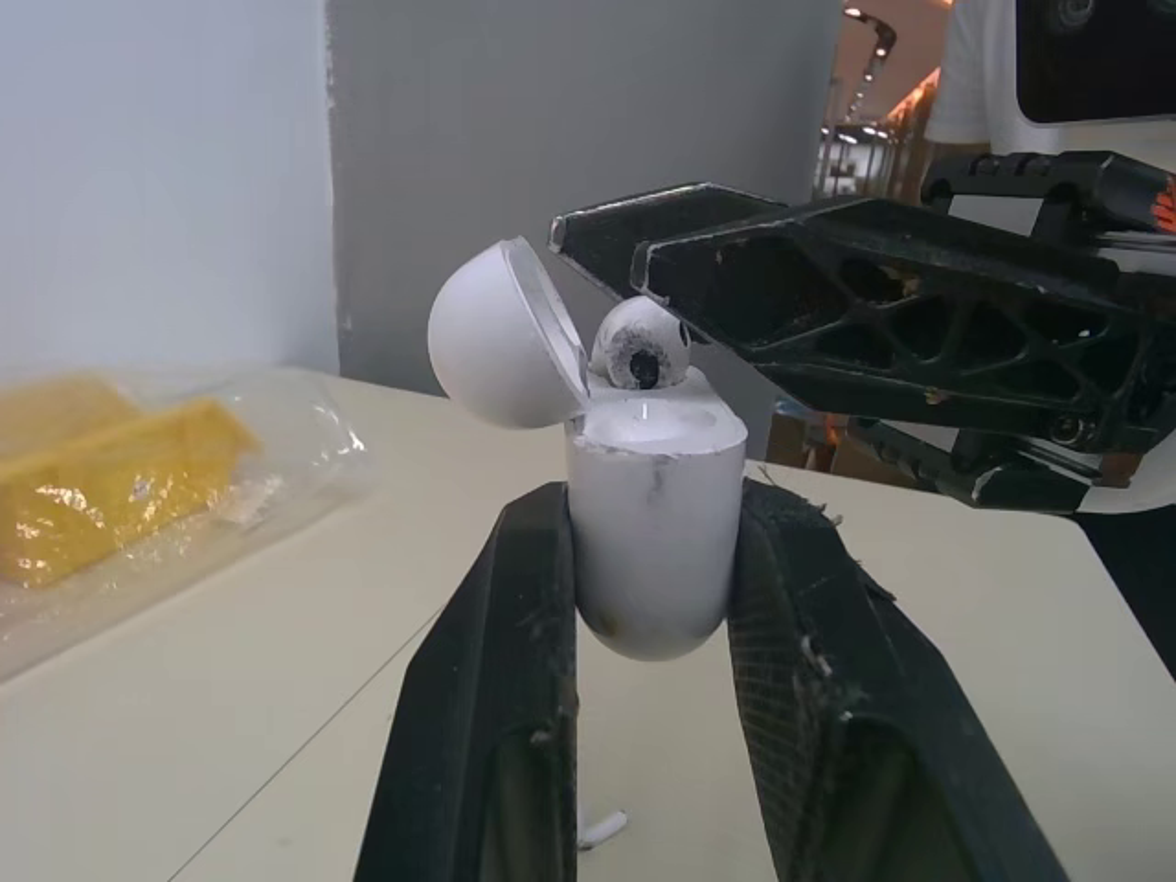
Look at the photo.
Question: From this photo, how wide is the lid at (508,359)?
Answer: 1.7 cm

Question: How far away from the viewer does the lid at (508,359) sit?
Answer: 7.7 cm

